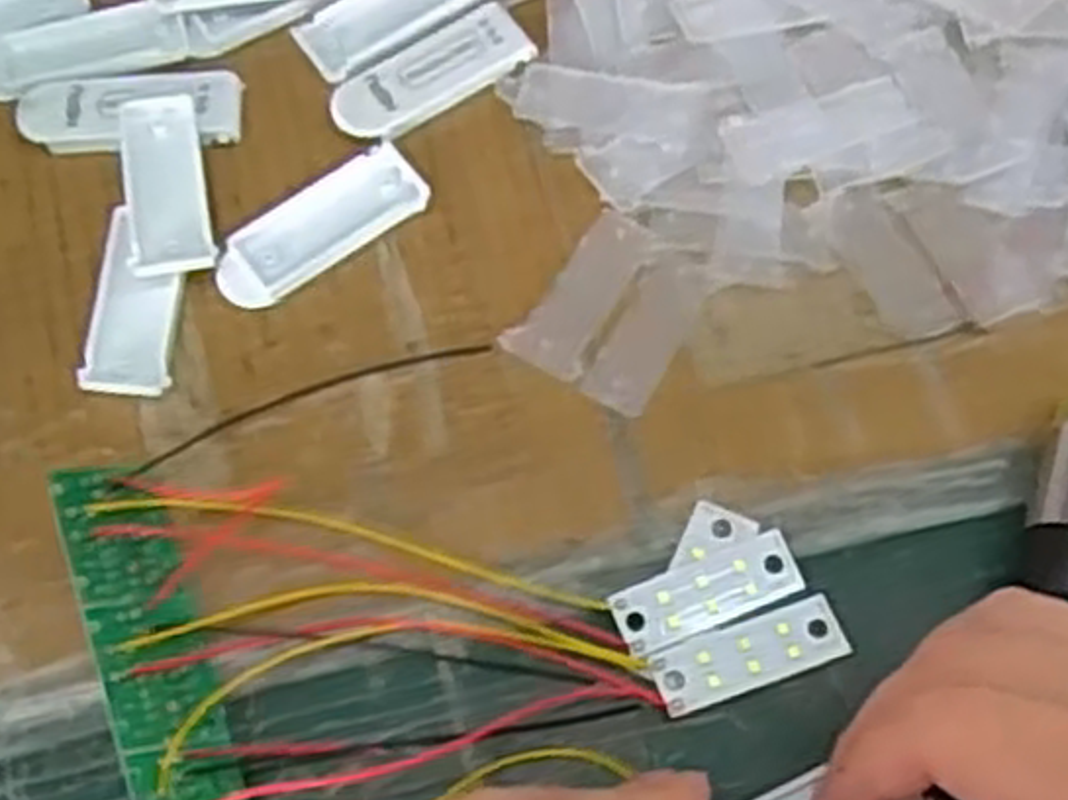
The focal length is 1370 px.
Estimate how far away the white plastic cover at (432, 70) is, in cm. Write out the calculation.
Edges: (339, 128), (520, 26)
True size ≈ 5.6 cm
Size in pixels = √((520 - 339)² + (128 - 26)²) = 208 px
Distance = focal length × true size / size in pixels = 1370 × 5.6 / 208 = 36.9 cm
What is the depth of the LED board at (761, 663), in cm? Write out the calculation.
Edges: (657, 688), (839, 622)
True size ≈ 4.5 cm
Size in pixels = √((839 - 657)² + (688 - 622)²) = 194 px
Distance = focal length × true size / size in pixels = 1370 × 4.5 / 194 = 31.8 cm
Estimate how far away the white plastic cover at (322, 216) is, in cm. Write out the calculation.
Edges: (219, 291), (415, 168)
True size ≈ 6.1 cm
Size in pixels = √((415 - 219)² + (291 - 168)²) = 231 px
Distance = focal length × true size / size in pixels = 1370 × 6.1 / 231 = 36.2 cm
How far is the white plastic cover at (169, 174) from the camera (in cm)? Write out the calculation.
Edges: (150, 98), (179, 273)
True size ≈ 4.6 cm
Size in pixels = √((179 - 150)² + (273 - 98)²) = 177 px
Distance = focal length × true size / size in pixels = 1370 × 4.6 / 177 = 35.6 cm
